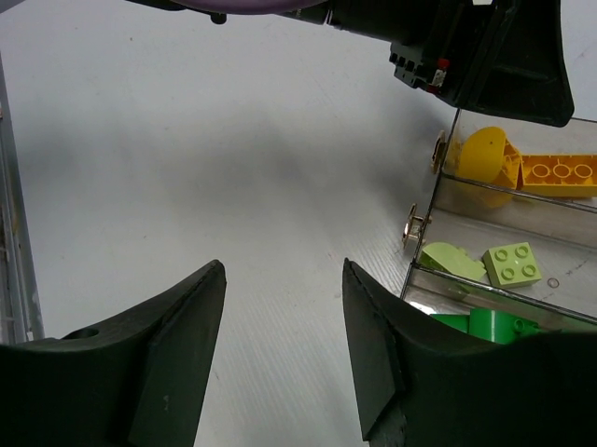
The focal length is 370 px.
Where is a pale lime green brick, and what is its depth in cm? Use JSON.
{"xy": [510, 264], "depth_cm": 29.2}
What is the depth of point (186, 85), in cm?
47.9
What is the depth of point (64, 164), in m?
0.47
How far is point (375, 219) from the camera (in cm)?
35.3
